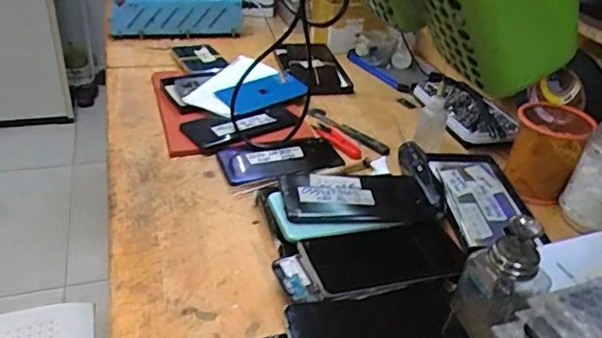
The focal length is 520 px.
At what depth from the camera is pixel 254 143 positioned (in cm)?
66.8

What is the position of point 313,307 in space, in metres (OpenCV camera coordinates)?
(0.010, 0.113, 0.430)

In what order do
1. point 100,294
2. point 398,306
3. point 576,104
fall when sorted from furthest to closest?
point 100,294, point 576,104, point 398,306

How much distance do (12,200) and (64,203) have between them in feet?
0.445

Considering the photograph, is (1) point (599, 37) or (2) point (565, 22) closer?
(2) point (565, 22)

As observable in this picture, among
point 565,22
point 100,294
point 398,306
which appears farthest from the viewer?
point 100,294

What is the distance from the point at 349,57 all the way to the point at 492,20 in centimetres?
65.3

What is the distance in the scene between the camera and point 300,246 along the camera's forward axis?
488mm

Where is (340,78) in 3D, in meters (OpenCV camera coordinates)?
(0.059, -0.135, 0.786)

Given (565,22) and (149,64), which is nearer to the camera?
(565,22)

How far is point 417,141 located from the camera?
66.7 cm

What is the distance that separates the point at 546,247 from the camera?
0.495 m

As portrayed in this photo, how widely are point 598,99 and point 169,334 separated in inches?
20.93

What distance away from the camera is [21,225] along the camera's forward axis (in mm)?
1504

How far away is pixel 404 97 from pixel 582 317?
51.5 cm

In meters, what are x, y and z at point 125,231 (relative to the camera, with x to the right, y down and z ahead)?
(-0.175, 0.063, 0.522)

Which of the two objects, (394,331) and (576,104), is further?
(576,104)

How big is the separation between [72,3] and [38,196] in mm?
553

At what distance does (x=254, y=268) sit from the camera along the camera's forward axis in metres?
0.502

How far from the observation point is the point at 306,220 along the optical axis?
0.509m

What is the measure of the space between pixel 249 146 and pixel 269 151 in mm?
29

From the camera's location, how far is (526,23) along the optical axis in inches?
10.38

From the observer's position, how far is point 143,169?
0.599 metres
